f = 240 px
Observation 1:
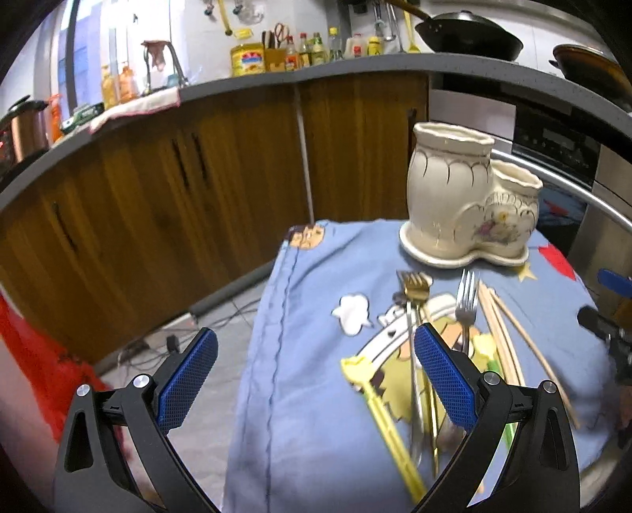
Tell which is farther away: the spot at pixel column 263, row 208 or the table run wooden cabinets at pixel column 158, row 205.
the spot at pixel column 263, row 208
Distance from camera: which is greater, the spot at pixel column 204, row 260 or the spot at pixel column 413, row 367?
the spot at pixel column 204, row 260
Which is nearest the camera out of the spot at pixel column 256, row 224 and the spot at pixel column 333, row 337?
the spot at pixel column 333, row 337
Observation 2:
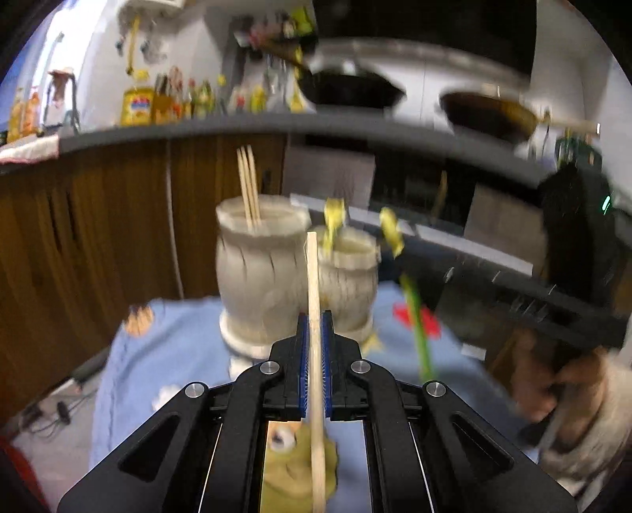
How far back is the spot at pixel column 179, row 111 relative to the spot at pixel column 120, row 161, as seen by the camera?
30.0 centimetres
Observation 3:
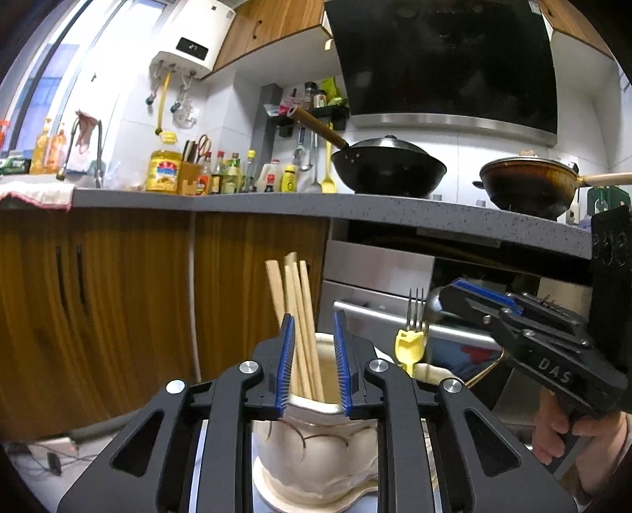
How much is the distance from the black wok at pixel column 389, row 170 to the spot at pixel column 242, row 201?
37.3 centimetres
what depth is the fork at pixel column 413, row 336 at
19.8 centimetres
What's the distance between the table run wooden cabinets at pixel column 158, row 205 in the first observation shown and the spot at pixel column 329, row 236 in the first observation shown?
55.4 centimetres
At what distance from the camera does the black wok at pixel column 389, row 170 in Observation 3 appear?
57.5 centimetres
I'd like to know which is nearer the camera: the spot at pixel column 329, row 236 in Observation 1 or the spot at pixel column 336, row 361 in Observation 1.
the spot at pixel column 336, row 361 in Observation 1
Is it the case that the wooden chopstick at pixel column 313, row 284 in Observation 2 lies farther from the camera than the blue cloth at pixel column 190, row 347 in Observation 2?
no
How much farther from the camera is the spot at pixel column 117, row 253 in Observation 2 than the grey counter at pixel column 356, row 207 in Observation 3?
19.4 centimetres
